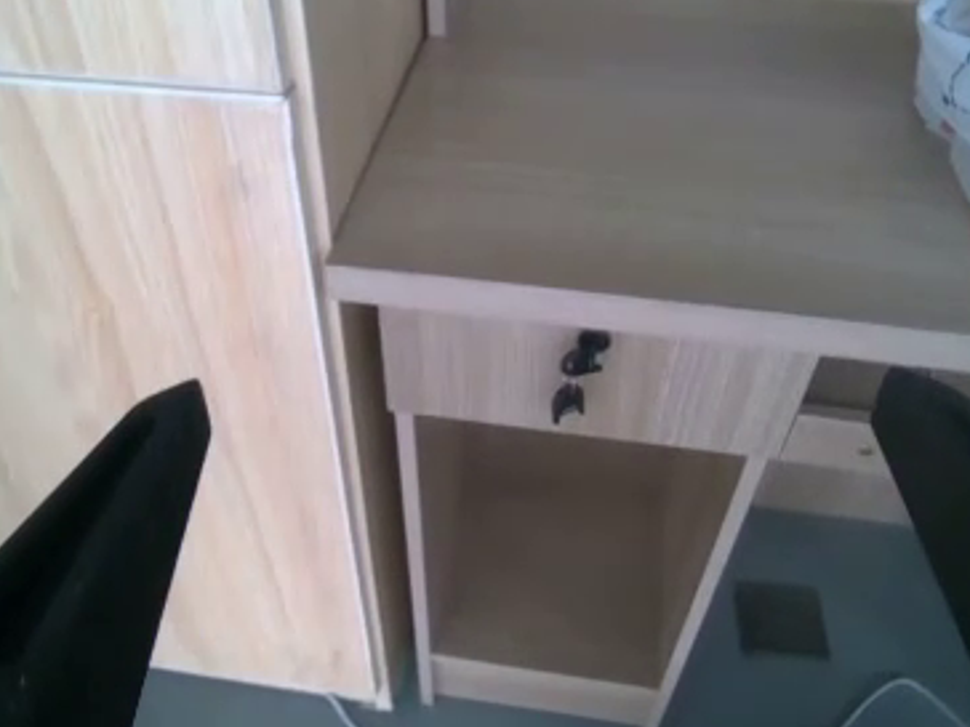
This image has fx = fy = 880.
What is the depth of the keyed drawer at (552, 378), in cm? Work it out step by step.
Real size ≈ 28.4 cm
Edges: (384, 360), (795, 406)
Size in the image = √((795 - 384)² + (406 - 360)²) = 414 px
Distance = focal length × real size / size in the image = 880 × 28.4 / 414 = 60.4 cm
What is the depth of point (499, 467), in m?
1.13
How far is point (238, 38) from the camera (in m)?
0.45
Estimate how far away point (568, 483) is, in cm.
111.6
